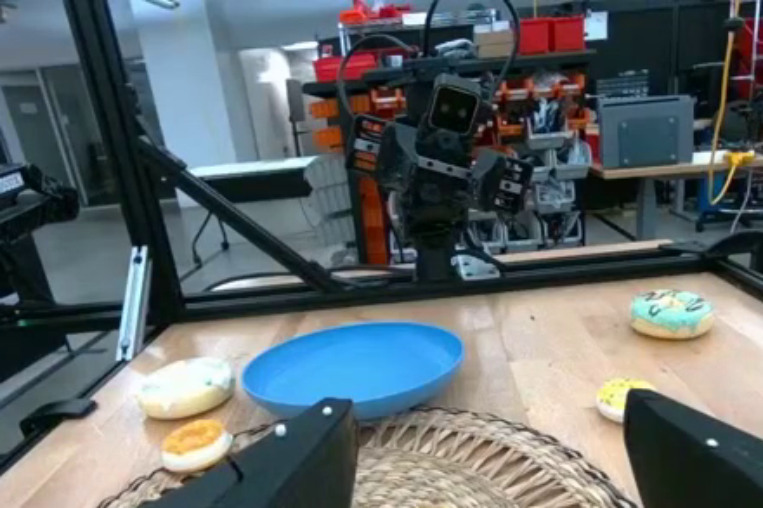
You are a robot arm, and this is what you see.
Which vertical rule-of-thirds line is the mint-iced donut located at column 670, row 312 nearer to: right or left?
A: right B: left
Answer: A
Starting at the middle of the photo, does the path to the mint-iced donut head towards or away from the left border?
A: away from B: towards
Answer: A
